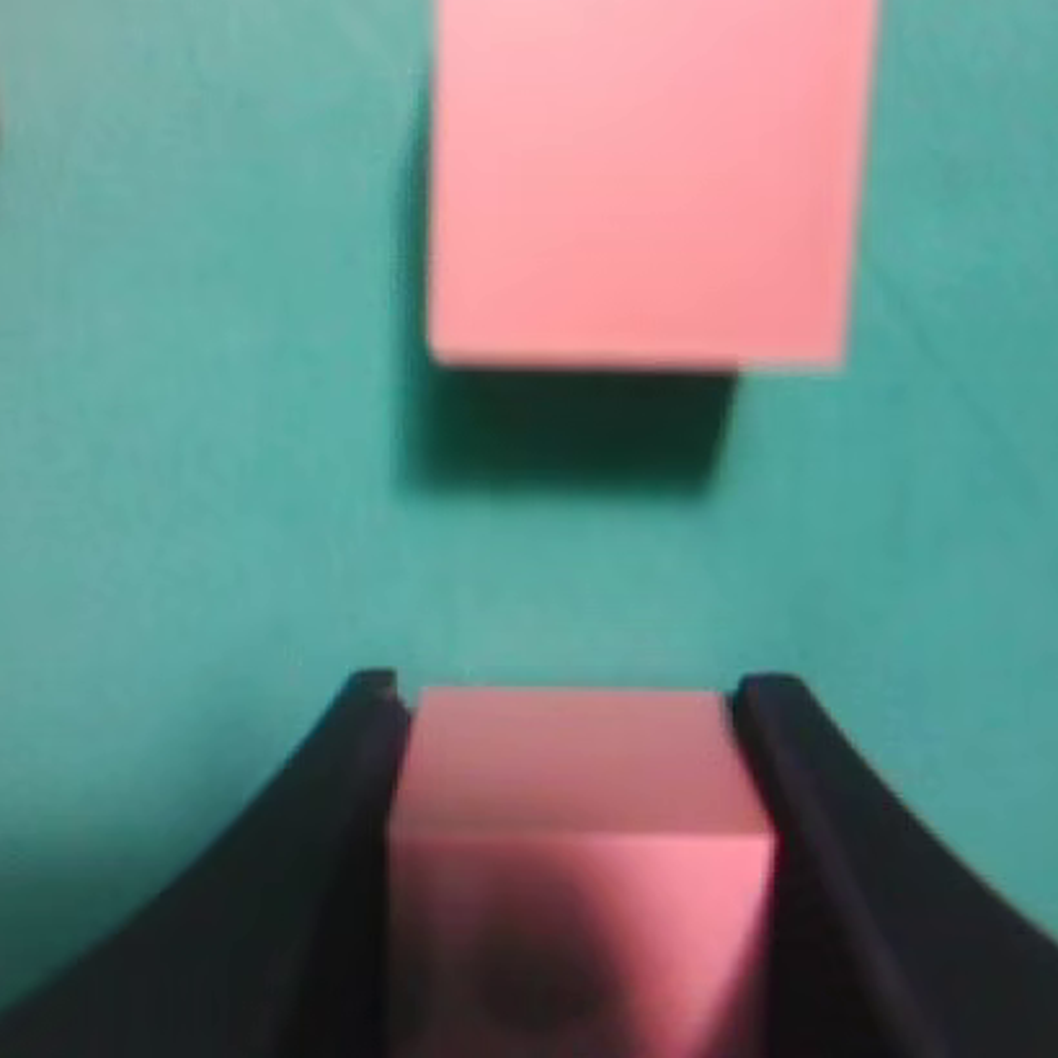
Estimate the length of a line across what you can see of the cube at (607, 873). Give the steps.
True size ≈ 2.8 cm
Edge pixels: (390, 873), (770, 873)
Apparent size = 770 - 390 = 380 px
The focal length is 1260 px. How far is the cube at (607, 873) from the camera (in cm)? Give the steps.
Depth = focal length * true size / apparent size = 1260 * 2.8 / 380 = 9.3 cm
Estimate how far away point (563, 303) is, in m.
0.092
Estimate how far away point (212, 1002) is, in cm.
6.6
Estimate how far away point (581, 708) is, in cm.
11.8
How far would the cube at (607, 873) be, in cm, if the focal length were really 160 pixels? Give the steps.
Depth = focal length * true size / apparent size = 160 * 2.8 / 380 = 1.2 cm
